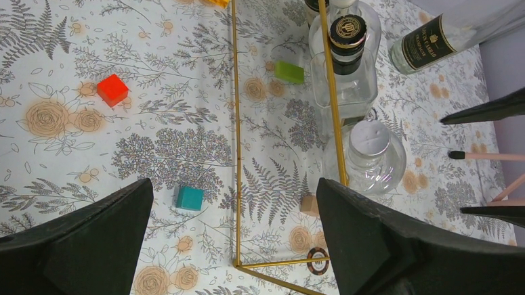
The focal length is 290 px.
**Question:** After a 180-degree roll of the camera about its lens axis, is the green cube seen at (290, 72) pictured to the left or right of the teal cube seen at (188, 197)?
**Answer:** left

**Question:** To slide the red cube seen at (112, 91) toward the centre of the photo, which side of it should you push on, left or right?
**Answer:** left

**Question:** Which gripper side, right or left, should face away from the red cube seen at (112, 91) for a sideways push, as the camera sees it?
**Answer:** right

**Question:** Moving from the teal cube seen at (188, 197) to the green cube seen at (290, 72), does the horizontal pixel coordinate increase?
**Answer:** yes

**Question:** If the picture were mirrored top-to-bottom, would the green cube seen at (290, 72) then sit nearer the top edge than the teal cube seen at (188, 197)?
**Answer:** no

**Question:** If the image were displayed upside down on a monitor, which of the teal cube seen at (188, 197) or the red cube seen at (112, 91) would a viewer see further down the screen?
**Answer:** the red cube

